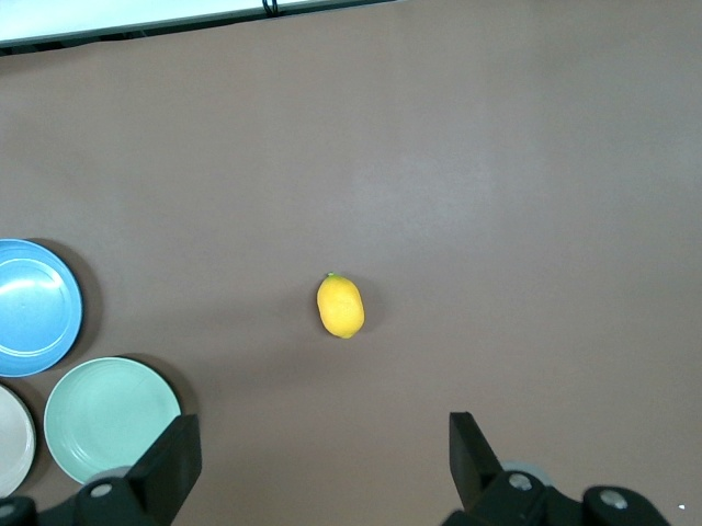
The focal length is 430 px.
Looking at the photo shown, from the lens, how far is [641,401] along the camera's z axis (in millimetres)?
632

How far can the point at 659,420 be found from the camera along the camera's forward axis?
633 mm

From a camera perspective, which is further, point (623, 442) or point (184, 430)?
point (623, 442)

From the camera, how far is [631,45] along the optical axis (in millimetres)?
600

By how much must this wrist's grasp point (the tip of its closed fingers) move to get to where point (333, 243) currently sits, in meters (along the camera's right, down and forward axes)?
(-0.018, -0.090, 0.455)

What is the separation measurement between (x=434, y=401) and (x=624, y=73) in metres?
0.549

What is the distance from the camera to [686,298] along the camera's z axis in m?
0.622

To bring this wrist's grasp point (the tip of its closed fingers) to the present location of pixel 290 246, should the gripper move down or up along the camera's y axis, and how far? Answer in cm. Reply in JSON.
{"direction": "up", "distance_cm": 8.7}

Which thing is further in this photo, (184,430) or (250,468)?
(250,468)

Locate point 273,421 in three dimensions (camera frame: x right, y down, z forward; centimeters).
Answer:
(-12.0, 23.5, 63.5)

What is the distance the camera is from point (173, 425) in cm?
13.8

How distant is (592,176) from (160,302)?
0.658 m

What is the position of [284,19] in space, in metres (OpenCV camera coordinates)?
(-0.098, -0.349, 0.599)

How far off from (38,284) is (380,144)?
0.535 m

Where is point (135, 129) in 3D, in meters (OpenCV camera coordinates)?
(-0.315, -0.195, 0.609)

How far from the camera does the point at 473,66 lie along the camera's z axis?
602mm

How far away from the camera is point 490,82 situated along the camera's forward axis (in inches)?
23.76

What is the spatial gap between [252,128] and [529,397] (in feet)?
1.861

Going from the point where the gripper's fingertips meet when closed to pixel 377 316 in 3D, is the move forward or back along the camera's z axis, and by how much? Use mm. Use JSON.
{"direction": "forward", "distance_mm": 462}

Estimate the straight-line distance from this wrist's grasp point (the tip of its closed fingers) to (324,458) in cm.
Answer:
53.0

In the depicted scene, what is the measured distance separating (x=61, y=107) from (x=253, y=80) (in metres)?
0.281

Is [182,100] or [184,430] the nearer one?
[184,430]

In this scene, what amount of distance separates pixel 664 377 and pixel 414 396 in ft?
1.234

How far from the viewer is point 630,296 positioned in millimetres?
622

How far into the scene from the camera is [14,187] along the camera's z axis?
61.3 centimetres
